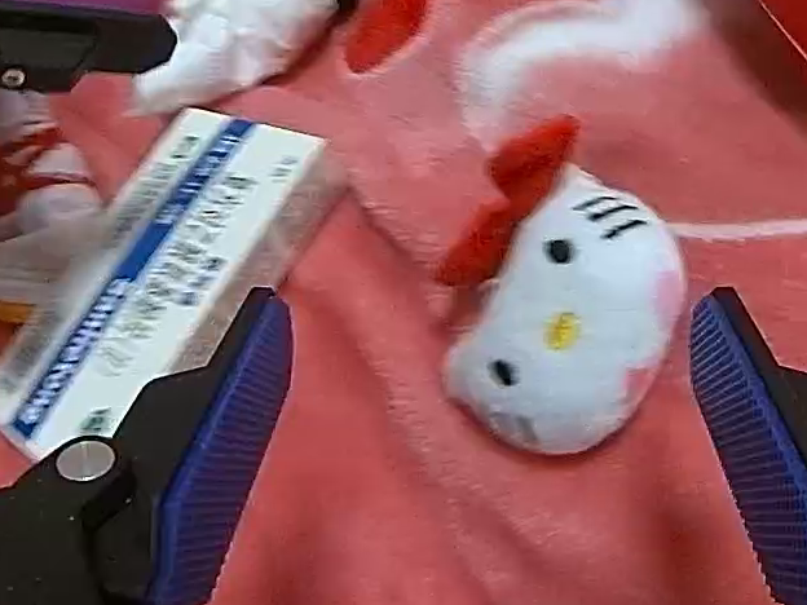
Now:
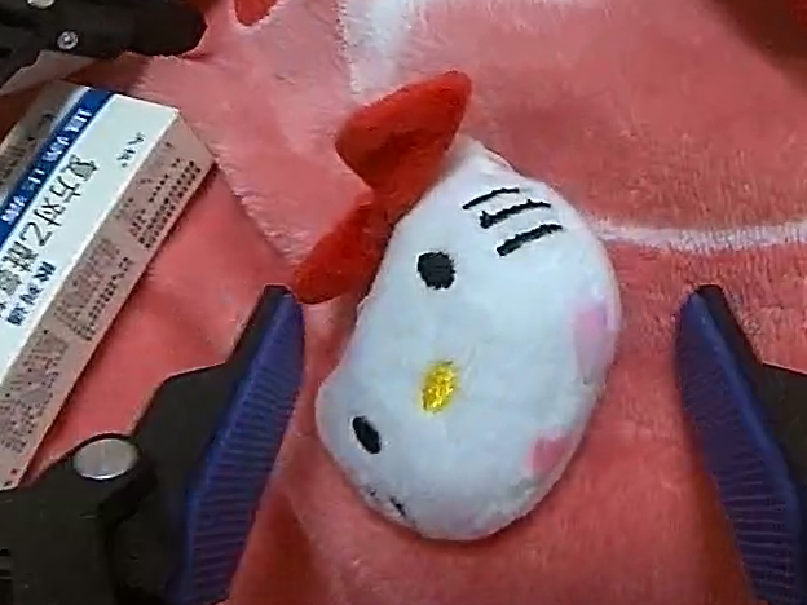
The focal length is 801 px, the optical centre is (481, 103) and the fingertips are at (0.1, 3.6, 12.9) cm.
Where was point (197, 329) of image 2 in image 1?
[333, 315]
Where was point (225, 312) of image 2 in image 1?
[358, 300]
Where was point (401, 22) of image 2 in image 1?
[510, 78]
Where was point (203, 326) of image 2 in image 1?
[339, 313]
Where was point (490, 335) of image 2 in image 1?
[598, 295]
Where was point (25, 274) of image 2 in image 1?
[192, 266]
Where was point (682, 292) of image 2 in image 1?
[717, 276]
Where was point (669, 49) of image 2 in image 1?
[713, 104]
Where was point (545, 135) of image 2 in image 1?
[623, 162]
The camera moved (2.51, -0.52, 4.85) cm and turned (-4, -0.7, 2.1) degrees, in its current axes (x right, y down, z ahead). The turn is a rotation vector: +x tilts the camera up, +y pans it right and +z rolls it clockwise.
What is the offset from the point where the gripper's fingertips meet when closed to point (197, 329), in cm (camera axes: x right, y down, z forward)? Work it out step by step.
Match in image 1: (333, 315)
Lens distortion: too large to triangulate
Estimated depth ~ 15.1 cm
Right of the camera ~ -5.8 cm
Down from the camera ~ 4.6 cm
Offset = (right, down, depth) - fingertips = (-5.8, 4.6, 15.1) - (0.1, 3.6, 12.9) = (-5.9, 1.0, 2.2) cm
Would closing now pinch that exact spot? no
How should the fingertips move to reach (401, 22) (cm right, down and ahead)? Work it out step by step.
Match in image 1: (510, 78)
Lens distortion: small
Without the rotation = (510, 78) rotated by (4, 0.7, -2.1) degrees = (518, 21)
Disparity in x = 518 - 401 = 117 px
Pixels from centre = 518 - 481 = 37 px
Depth = (focal length * move right - pixels from centre * move ahead) / disparity = (801 * 2.51 - 37 * 4.85) / 117 = (2010.51 - 179.45) / 117 = 1831.06 / 117 = 15.7 cm
Right of the camera = (x - centre x) * depth / focal length = (401 - 481) * 15.7 / 801 = -1.6 cm
Down from the camera = (y - centre y) * depth / focal length = (22 - 103) * 15.7 / 801 = -1.6 cm
Offset = (right, down, depth) - fingertips = (-1.6, -1.6, 15.7) - (0.1, 3.6, 12.9) = (-1.7, -5.2, 2.8) cm
Would closing now pinch that exact spot? no
